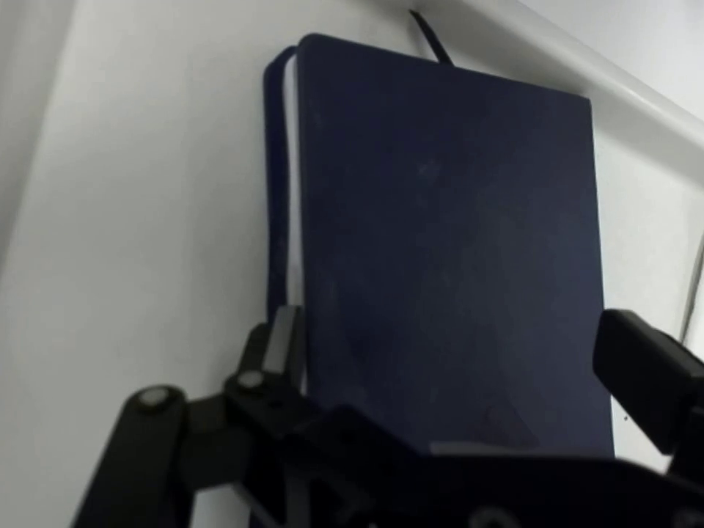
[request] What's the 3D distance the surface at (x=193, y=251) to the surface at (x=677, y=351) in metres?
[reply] around 0.135 meters
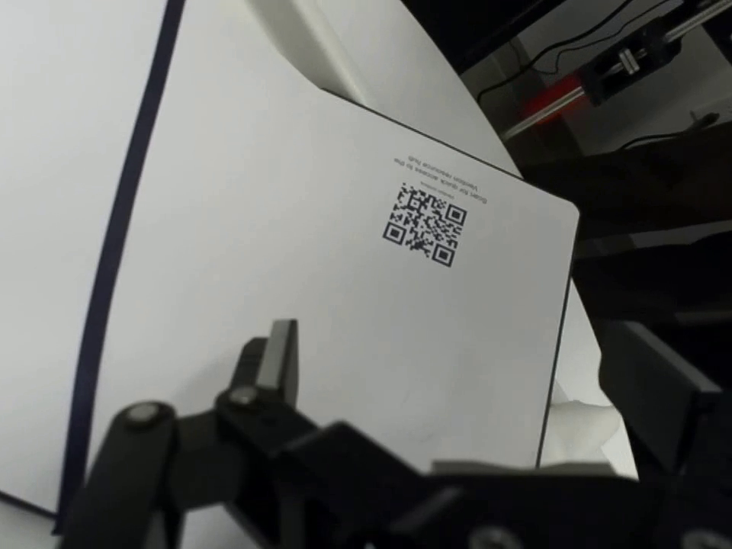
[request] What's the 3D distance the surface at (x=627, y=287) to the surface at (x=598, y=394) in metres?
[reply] around 1.137 meters
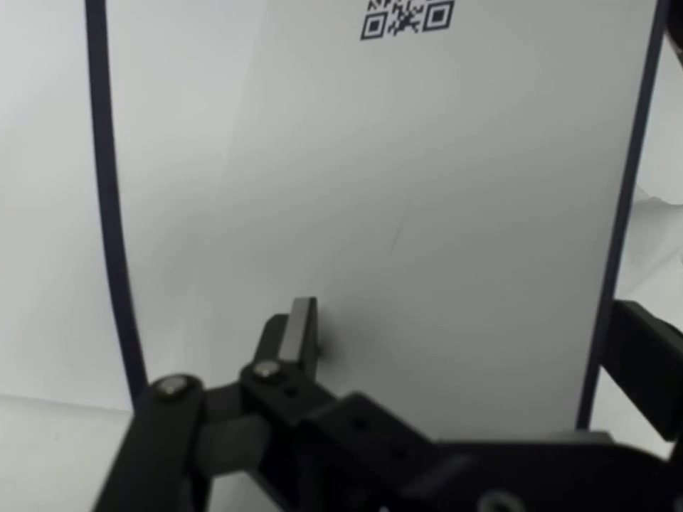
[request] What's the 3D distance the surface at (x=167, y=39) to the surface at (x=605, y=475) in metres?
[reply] around 0.209 meters
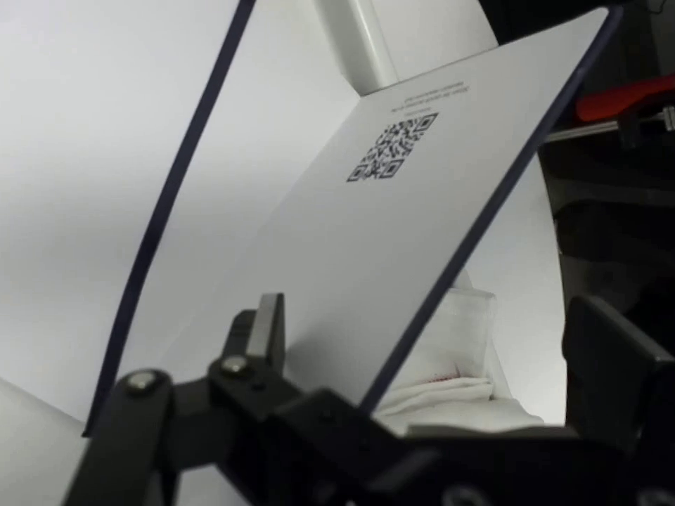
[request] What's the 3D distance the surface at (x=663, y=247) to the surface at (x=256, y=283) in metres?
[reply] around 1.370 meters
